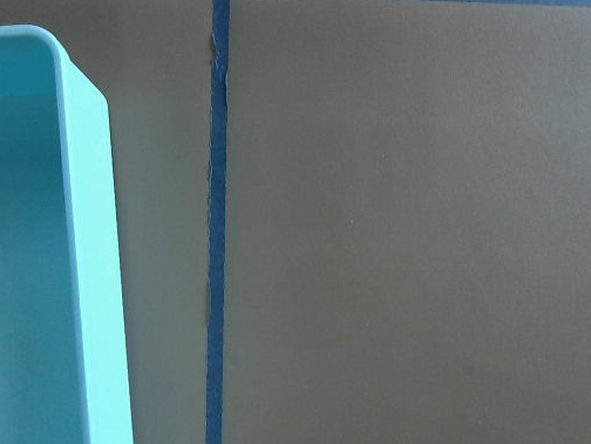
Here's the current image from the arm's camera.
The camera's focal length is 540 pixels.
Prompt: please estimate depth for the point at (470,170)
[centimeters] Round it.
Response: 35

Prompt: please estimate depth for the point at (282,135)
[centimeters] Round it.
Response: 34

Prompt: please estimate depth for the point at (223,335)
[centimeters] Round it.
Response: 35

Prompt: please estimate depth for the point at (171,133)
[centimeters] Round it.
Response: 33

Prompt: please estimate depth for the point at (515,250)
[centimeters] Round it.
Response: 36

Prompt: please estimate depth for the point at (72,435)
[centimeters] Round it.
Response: 34

